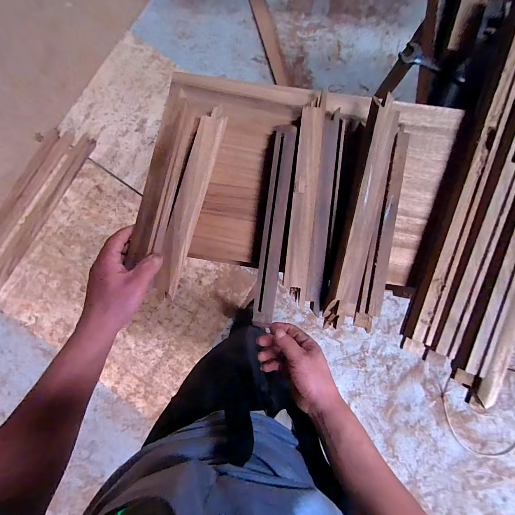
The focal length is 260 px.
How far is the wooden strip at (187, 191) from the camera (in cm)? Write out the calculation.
Opposite edges: (217, 107), (161, 295)
Real span ≈ 30.9 cm
Span in pixels = √((217 − 161)² + (295 − 107)²) = 196 px
Depth = focal length × real span ÷ span in pixels = 260 × 30.9 ÷ 196 = 41.0 cm
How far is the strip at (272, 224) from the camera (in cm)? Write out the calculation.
Opposite edges: (287, 125), (261, 325)
Real span ≈ 31.2 cm
Span in pixels = √((287 − 261)² + (325 − 125)²) = 202 px
Depth = focal length × real span ÷ span in pixels = 260 × 31.2 ÷ 202 = 40.2 cm
